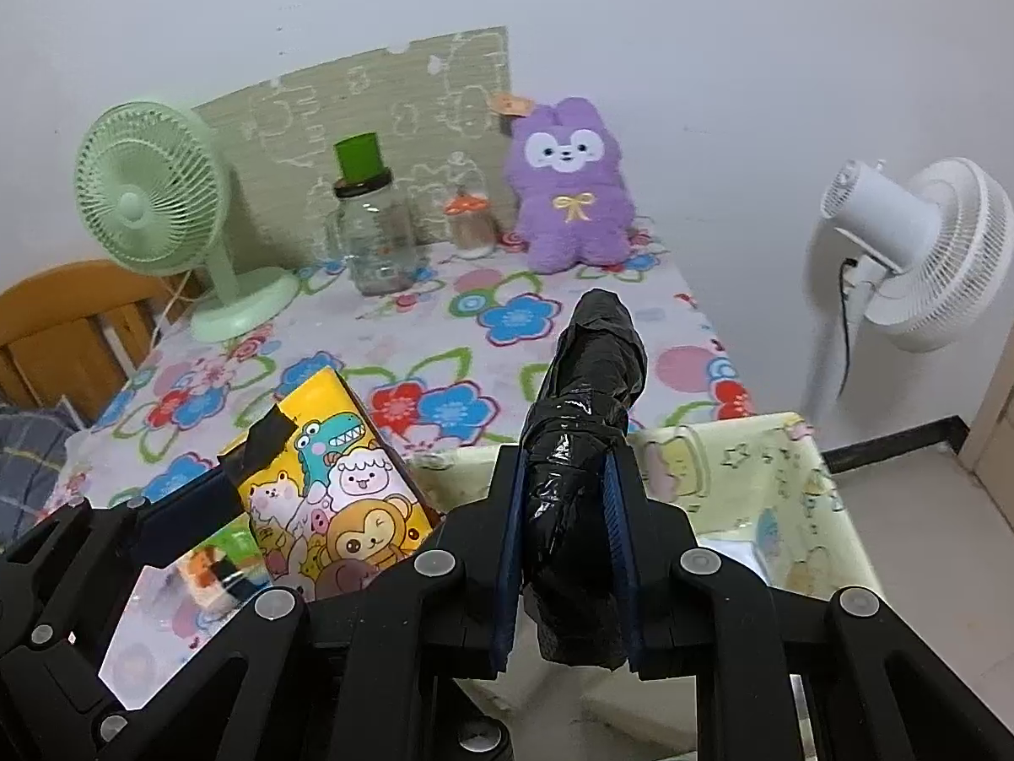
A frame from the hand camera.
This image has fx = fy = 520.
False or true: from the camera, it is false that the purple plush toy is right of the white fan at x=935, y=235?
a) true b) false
a) true
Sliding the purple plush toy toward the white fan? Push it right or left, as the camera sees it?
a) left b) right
b) right
